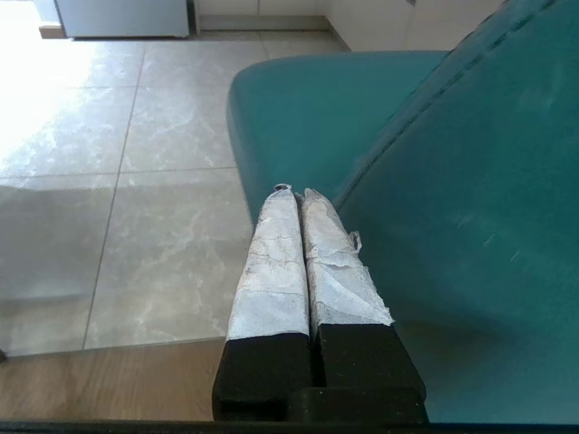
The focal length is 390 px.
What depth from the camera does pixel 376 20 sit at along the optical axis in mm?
1556

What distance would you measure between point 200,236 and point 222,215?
0.100 m

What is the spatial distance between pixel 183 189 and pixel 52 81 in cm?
92.8

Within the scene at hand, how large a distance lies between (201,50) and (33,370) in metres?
1.638

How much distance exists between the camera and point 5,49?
1.757 m

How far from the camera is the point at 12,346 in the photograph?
770 mm

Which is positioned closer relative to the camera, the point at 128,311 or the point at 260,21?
the point at 128,311

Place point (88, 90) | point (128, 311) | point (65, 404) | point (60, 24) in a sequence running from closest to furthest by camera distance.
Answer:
point (65, 404)
point (128, 311)
point (88, 90)
point (60, 24)

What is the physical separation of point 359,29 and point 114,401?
5.420 feet

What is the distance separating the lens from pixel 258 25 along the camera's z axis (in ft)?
6.903

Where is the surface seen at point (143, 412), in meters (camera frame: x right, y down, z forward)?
(-0.275, 0.370, 0.716)

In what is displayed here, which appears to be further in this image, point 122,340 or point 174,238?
point 174,238

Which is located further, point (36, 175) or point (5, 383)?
point (36, 175)

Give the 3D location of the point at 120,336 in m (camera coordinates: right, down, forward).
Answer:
(-0.364, 0.257, 0.817)

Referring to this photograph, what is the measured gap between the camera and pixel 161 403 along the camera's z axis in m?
0.733

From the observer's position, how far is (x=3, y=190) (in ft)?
3.585

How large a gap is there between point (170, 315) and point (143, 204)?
1.269 ft

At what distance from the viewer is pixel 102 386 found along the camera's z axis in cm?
74.1

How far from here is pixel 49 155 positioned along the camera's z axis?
122.9 centimetres

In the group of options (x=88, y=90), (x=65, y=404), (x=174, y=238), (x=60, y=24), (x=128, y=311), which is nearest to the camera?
(x=65, y=404)

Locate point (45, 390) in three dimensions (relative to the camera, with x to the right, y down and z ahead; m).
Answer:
(-0.474, 0.337, 0.722)

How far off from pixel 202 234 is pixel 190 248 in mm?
59

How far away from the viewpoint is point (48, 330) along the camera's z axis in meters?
0.806
